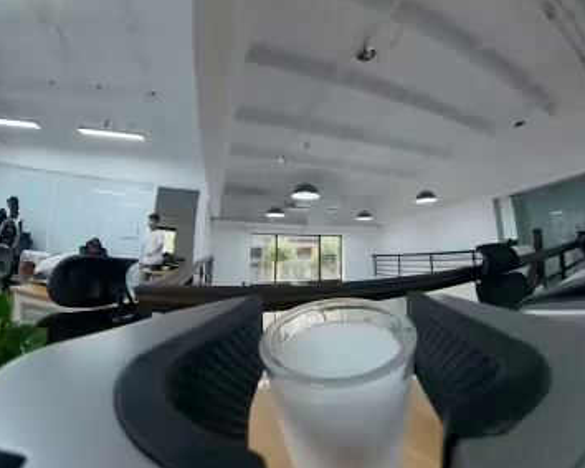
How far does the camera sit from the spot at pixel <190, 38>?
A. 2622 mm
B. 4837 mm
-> A
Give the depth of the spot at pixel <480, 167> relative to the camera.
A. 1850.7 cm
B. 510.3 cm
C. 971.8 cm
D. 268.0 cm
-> B
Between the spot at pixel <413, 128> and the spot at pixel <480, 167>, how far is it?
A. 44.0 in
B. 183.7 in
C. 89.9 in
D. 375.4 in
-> C
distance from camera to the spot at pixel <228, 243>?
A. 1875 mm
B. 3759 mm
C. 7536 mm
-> C
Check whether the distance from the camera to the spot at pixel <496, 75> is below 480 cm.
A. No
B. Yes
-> B
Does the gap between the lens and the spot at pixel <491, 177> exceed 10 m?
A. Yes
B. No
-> B
